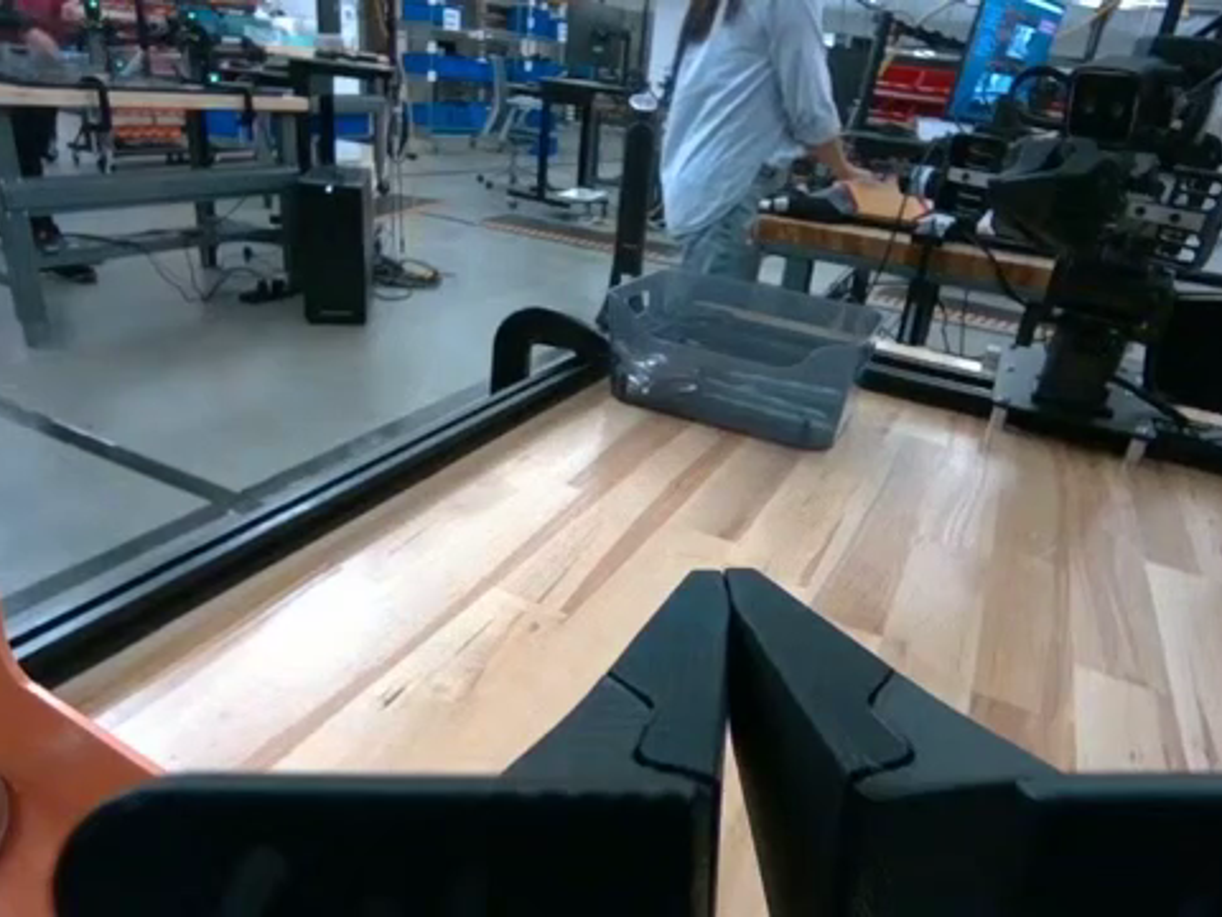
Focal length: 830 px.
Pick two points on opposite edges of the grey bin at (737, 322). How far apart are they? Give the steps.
Physical span ≈ 18.9 cm
Edge pixels: (608, 330), (855, 381)
Span in pixels = √((855 − 608)² + (381 − 330)²) = 252 px
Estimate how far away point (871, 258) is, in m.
1.679
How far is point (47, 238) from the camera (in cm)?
328.4
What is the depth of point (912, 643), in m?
0.396
